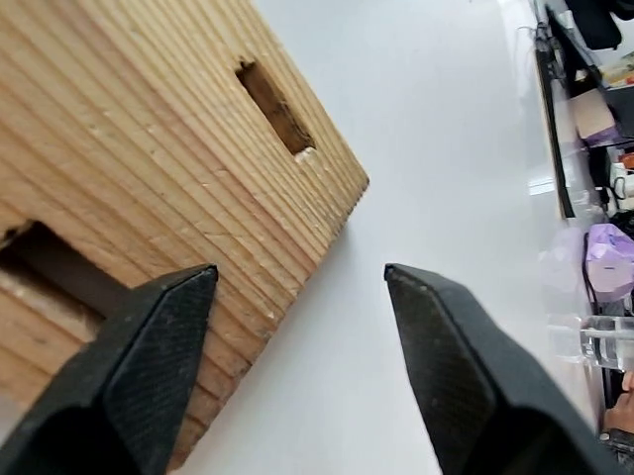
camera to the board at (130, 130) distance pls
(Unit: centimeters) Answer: I'd estimate 8.3 cm.
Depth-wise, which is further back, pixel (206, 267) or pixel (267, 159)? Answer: Pixel (267, 159), I'd say.
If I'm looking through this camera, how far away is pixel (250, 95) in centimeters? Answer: It's roughly 11.5 cm from the lens.
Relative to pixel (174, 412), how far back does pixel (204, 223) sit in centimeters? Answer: My estimate is 2.2 cm.
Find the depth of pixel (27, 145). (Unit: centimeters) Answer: I'd estimate 6.9 cm.
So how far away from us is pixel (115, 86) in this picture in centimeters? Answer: About 8.2 cm.
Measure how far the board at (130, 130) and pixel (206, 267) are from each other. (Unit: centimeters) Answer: About 4.3 cm.
